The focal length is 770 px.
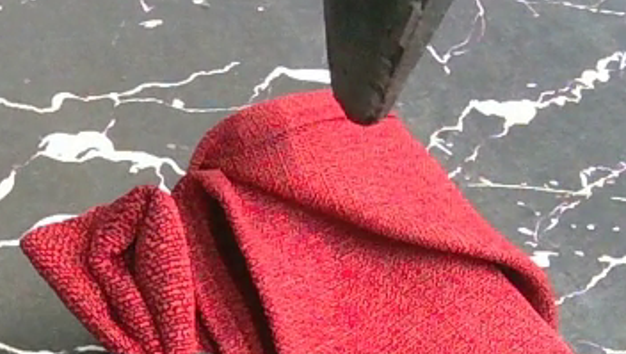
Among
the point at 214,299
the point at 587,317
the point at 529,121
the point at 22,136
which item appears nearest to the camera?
the point at 214,299

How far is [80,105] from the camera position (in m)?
0.227

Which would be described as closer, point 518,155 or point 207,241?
point 207,241

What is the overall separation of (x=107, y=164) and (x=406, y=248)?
8.6 cm

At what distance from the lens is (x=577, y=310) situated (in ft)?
0.805

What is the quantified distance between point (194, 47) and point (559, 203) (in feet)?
0.439

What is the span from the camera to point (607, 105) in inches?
12.82

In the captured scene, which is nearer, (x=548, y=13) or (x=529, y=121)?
(x=529, y=121)

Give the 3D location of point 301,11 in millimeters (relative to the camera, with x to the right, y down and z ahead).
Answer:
(-6, -60, 296)

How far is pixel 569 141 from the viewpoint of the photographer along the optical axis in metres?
0.301

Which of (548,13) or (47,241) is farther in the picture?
(548,13)

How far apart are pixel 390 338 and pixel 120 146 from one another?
94 mm

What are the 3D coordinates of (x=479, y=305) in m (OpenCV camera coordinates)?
(0.043, 0.034, 0.209)

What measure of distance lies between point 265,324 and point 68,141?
82 millimetres

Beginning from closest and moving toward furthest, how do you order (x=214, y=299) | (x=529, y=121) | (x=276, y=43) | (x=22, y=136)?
1. (x=214, y=299)
2. (x=22, y=136)
3. (x=276, y=43)
4. (x=529, y=121)

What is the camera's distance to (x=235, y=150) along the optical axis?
19.4 cm

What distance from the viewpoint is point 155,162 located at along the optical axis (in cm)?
22.3

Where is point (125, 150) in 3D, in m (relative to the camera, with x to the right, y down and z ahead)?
(-0.055, -0.008, 0.222)

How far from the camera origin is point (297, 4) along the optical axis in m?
0.298

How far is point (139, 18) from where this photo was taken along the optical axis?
262mm

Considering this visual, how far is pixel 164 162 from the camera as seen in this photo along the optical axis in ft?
0.735

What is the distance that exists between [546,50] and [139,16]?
0.169 m

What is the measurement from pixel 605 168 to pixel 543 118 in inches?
1.12
